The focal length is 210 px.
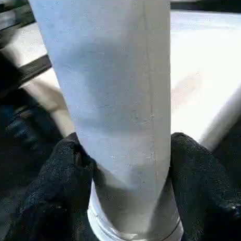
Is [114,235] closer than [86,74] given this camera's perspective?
No

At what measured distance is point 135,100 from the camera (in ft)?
0.24

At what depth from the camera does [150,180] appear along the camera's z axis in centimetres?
9.0

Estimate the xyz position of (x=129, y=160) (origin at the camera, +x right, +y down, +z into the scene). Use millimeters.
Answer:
(4, 16, 84)

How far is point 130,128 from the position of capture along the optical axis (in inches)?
3.04

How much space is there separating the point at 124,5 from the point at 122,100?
29 mm

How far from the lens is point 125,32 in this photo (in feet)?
0.20

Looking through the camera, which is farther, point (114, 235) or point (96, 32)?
point (114, 235)

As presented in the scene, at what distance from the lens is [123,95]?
71 millimetres

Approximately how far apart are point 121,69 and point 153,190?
0.188 ft

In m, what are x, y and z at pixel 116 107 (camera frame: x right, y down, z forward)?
(-0.001, -0.005, 0.073)

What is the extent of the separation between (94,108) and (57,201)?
0.03 meters

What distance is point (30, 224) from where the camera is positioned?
2.30 inches

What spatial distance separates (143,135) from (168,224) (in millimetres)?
55

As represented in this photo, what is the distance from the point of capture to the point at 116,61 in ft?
0.21

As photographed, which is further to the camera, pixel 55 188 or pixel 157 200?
pixel 157 200

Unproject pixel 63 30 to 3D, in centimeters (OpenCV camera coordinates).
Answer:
(-1.7, -2.7, 6.1)

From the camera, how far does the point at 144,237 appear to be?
105 mm

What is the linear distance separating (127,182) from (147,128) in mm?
27

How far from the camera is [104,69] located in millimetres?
66

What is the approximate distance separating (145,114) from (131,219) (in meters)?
0.06
